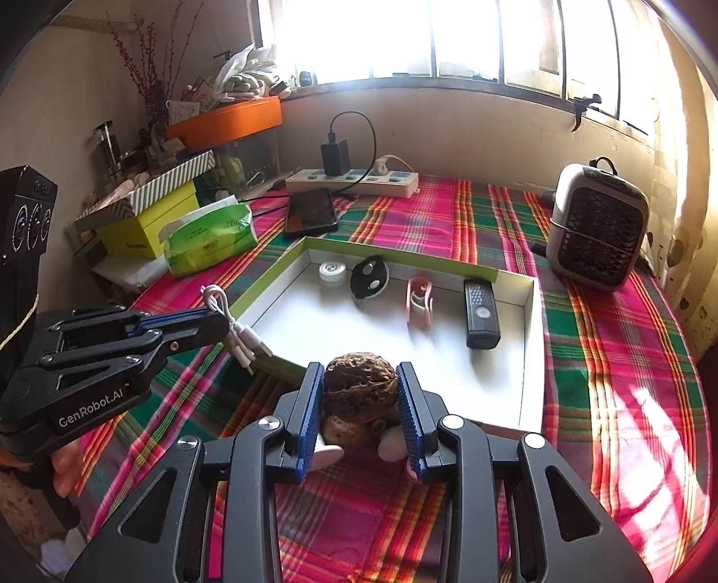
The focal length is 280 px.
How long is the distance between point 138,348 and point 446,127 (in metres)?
0.61

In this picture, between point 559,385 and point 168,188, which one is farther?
point 168,188

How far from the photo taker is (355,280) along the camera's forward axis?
0.878 ft

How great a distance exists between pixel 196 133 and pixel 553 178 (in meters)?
0.77

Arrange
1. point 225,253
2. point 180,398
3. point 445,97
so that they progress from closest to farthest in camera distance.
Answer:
point 180,398
point 225,253
point 445,97

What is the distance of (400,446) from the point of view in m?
0.14

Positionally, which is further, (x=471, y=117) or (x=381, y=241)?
(x=471, y=117)

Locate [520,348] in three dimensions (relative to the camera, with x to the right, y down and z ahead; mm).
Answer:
(137, 40, 199)

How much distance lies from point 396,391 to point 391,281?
18.3 centimetres

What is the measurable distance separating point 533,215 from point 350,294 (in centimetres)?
35.1

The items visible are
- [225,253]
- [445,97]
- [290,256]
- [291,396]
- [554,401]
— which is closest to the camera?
[291,396]

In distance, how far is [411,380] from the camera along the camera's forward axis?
101 millimetres

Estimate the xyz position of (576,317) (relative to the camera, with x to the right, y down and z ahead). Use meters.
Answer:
(0.222, 0.017, 0.215)

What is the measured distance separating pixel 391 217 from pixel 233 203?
0.23 m

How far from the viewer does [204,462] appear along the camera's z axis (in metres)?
0.06

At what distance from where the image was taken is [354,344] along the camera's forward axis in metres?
0.22

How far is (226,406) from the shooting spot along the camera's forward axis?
19.0 centimetres

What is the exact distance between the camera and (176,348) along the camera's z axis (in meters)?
0.11

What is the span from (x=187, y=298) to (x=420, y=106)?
0.55 metres

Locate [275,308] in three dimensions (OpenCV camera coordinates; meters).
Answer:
(-0.080, 0.007, 0.264)

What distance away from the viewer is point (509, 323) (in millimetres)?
220

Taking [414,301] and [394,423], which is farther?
[414,301]

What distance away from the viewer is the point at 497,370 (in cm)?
18.9
